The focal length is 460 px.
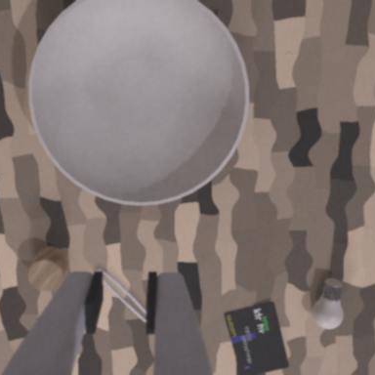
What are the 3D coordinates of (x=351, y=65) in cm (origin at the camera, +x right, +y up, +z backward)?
(14.4, 10.8, -41.4)

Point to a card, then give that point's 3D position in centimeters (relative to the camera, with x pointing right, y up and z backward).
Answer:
[257,339], at (7.5, -16.3, -50.0)

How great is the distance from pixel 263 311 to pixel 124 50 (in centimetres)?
29.7

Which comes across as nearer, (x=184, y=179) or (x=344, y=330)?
(x=184, y=179)

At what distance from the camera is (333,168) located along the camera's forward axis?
443 mm

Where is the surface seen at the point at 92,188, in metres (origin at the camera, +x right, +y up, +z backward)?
(-0.081, 0.000, -0.397)

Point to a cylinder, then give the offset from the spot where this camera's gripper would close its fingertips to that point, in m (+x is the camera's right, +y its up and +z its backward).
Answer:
(48, 269), offset (-0.115, -0.051, -0.310)

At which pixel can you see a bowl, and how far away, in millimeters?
[139, 98], 411 millimeters

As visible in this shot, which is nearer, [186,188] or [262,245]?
[186,188]

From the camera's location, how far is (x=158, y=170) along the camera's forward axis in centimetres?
42.1

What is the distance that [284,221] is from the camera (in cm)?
45.8

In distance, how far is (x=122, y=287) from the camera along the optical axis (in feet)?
1.55

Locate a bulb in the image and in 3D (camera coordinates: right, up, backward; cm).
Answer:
[329, 306], at (14.0, -11.7, -46.2)

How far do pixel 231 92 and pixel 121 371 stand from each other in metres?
0.32

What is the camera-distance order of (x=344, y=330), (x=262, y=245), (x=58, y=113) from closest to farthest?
(x=58, y=113)
(x=262, y=245)
(x=344, y=330)

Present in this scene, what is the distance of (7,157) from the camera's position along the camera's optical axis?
42.7 centimetres

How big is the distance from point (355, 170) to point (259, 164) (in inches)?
3.62

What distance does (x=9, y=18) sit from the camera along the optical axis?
0.39 metres

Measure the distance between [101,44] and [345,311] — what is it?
362 millimetres

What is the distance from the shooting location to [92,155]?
1.357ft

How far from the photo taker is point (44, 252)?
445 mm
